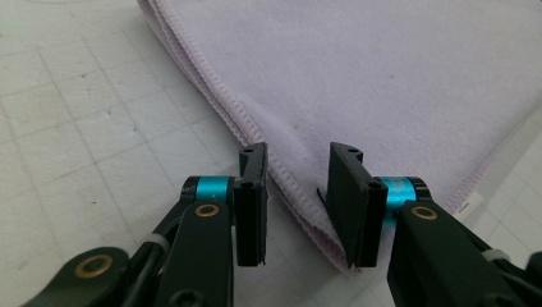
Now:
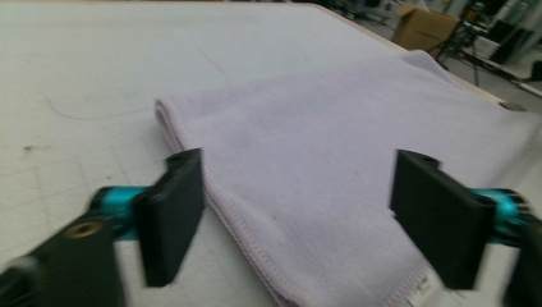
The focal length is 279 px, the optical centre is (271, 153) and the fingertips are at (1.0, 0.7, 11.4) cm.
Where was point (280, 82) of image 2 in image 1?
out of view
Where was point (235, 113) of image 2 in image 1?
[240, 2]
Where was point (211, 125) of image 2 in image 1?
[211, 13]
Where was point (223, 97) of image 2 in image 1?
out of view
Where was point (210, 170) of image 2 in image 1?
[213, 67]
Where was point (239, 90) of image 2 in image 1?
out of view
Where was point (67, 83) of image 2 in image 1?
out of view
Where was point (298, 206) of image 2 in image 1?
[323, 112]
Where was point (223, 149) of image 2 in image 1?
[227, 41]
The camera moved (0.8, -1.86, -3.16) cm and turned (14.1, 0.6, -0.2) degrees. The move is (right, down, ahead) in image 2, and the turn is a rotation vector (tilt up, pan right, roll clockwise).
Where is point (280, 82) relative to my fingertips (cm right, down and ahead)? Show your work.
In image 1: out of view, so can't triangulate
Depth: about 26.1 cm
Right of the camera = (x - centre x) * depth / focal length = (280 - 271) * 26.1 / 279 = 0.8 cm
Down from the camera = (y - centre y) * depth / focal length = (82 - 153) * 26.1 / 279 = -6.6 cm
From the fingertips = (right, down, depth) - fingertips = (0.8, -6.6, 26.1) - (1.0, 0.7, 11.4) = (-0.2, -7.3, 14.7) cm
Would the fingertips close on that exact spot? no
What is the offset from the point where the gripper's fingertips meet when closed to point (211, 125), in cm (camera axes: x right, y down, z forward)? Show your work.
In image 1: (211, 13)
Lens distortion: small
Corrected for the turn = (211, 13) rotated by (-14.1, -0.6, 0.2) degrees = (213, 91)
Shift in y = 91 - 125 = -34 px
Pixels from centre = 91 - 153 = -62 px
Depth = (focal length * move down - pixels from centre * move ahead) / shift = (279 * (-1.86) - (-62) * (-3.16)) / (-34) = (-518.94 - 195.92) / (-34) = -714.86 / (-34) = 21.0 cm
Right of the camera = (x - centre x) * depth / focal length = (211 - 271) * 21.0 / 279 = -4.5 cm
Down from the camera = (y - centre y) * depth / focal length = (125 - 153) * 21.0 / 279 = -2.1 cm
From the fingertips = (right, down, depth) - fingertips = (-4.5, -2.1, 21.0) - (1.0, 0.7, 11.4) = (-5.5, -2.8, 9.6) cm
Would the fingertips close on that exact spot? no
